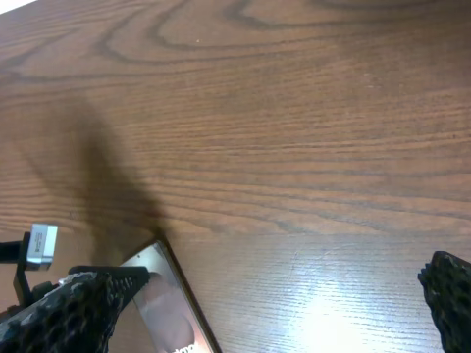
The lateral offset of the phone at pixel column 181, row 332 from the gripper fingertips is 9 centimeters to the left.
Along where the gripper points, the separation between its tips and the phone at pixel column 181, row 332 is 19 centimeters.
Viewed through the wrist-mounted camera, the phone at pixel column 181, row 332 is displaced vertically from the gripper's boresight by 25 centimeters down.
